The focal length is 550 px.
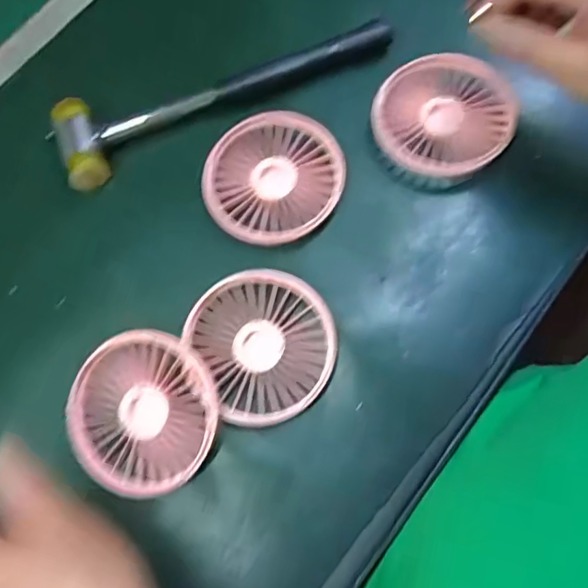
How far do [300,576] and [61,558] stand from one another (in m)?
0.125

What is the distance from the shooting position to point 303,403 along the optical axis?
0.319 metres

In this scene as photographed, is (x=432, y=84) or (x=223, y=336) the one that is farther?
(x=432, y=84)

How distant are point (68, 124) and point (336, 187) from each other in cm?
18.5

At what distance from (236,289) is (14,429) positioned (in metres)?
0.188

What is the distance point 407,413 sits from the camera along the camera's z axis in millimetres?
326

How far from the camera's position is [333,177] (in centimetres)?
35.9

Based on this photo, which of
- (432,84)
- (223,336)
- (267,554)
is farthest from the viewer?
(432,84)

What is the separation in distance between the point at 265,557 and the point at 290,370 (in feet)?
0.339

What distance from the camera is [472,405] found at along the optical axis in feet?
1.070

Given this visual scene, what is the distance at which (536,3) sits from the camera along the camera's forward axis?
0.287 metres

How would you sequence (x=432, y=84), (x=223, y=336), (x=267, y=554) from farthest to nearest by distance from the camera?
1. (x=432, y=84)
2. (x=223, y=336)
3. (x=267, y=554)

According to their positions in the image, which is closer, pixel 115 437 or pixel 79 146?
pixel 115 437

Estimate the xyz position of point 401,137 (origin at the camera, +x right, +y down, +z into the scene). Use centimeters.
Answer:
(7.0, -10.2, 35.6)

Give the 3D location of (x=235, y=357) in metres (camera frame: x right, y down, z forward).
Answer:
(-0.035, 0.038, 0.326)

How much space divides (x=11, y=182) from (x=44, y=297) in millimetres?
86

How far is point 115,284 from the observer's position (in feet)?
1.348

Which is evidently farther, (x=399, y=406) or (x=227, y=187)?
(x=227, y=187)

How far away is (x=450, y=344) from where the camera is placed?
33.5cm

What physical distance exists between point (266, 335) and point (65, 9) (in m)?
0.298

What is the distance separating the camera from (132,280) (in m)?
0.411

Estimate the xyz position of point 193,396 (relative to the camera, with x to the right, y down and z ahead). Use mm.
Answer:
(-57, 58, 310)

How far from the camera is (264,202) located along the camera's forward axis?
357 mm
